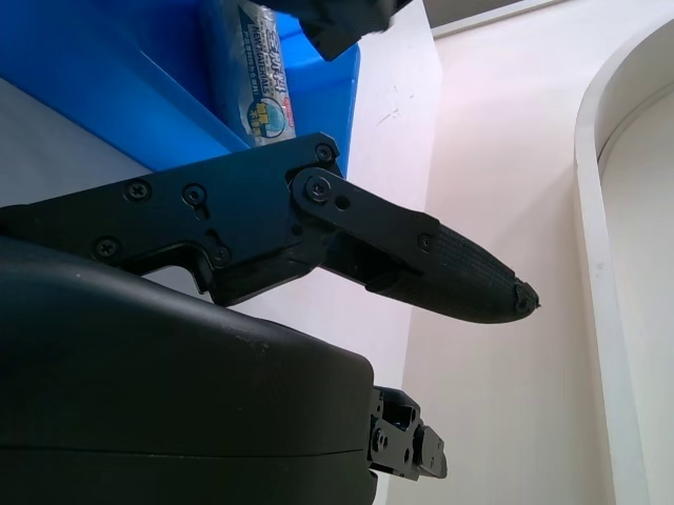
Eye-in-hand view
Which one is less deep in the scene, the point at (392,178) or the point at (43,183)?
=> point at (43,183)
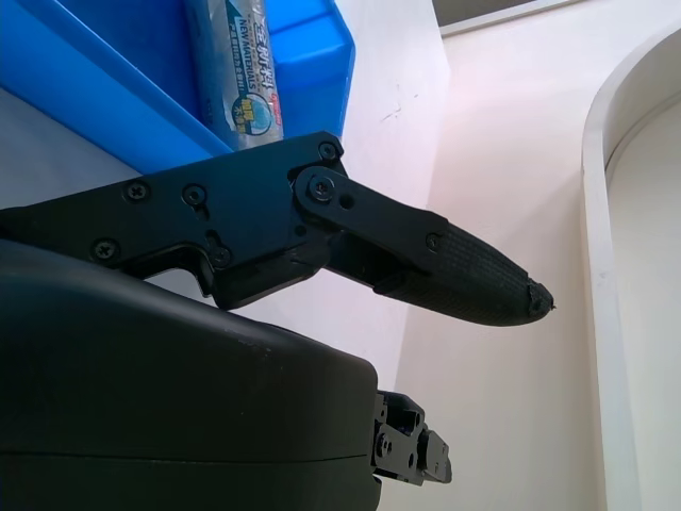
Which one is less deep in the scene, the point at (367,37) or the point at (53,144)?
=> point at (53,144)
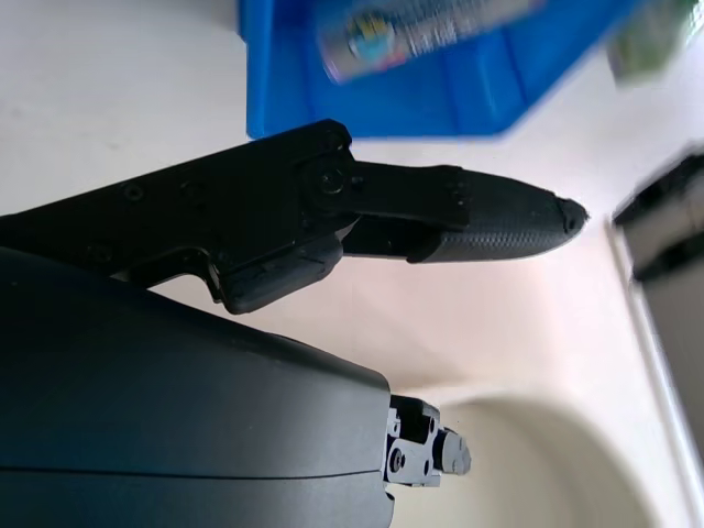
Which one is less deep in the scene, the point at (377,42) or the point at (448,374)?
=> point at (377,42)
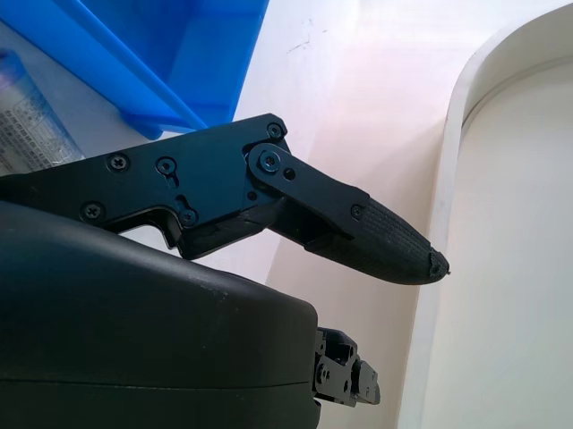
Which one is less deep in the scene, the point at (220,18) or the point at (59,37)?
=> point at (59,37)
